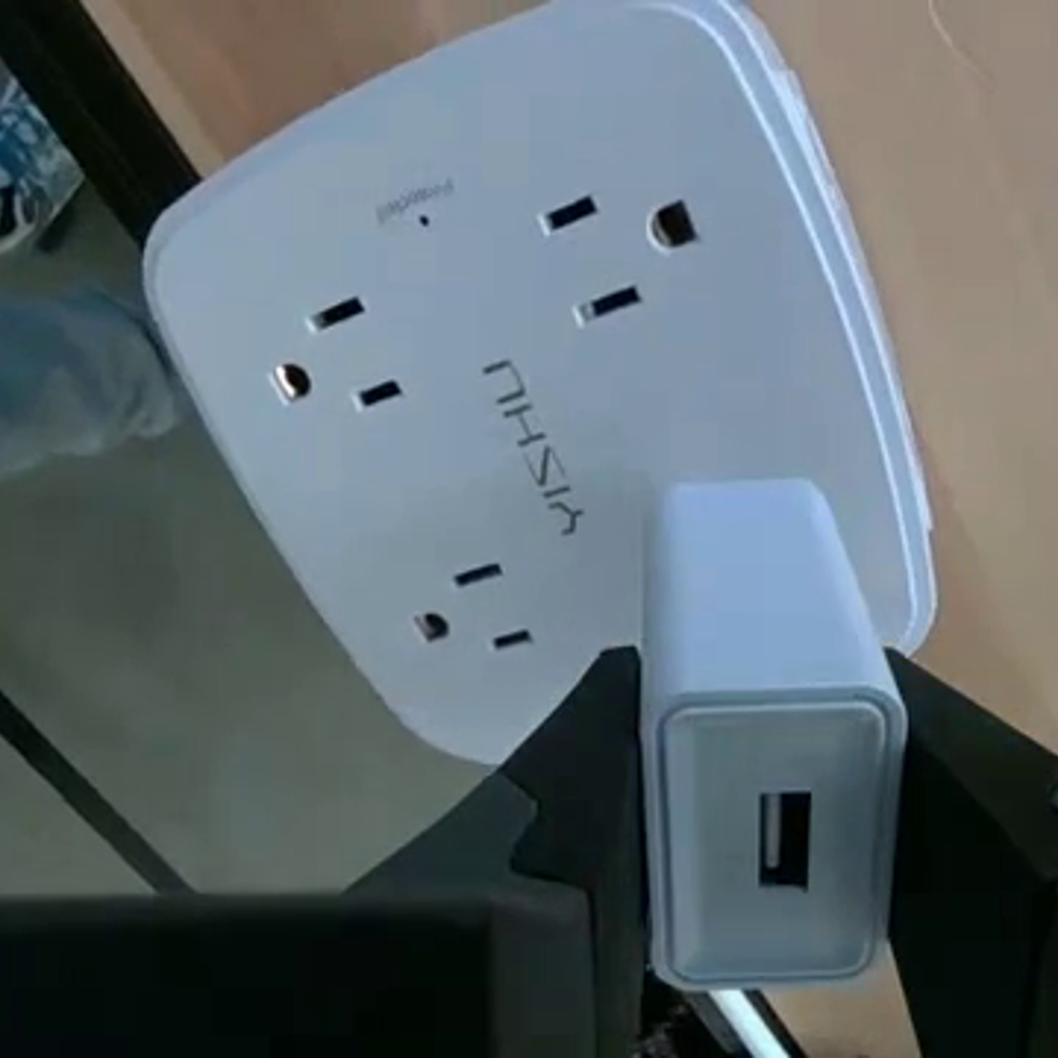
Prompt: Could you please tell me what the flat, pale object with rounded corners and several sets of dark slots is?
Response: It is a multi-outlet power adapter.

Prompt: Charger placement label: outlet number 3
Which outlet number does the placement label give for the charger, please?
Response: Outlet number 3.

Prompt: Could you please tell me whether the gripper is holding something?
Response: Yes, it is.

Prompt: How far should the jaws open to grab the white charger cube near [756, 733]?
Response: Probably around 22 mm.

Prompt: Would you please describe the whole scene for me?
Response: A dark gripper holds a white USB charger in front of a white multi-outlet power adapter. The adapter rests on a light wooden surface, with a greyish floor visible past its edge on the left. Some blue fabric and a patterned blue-and-white item can also be seen on the left.

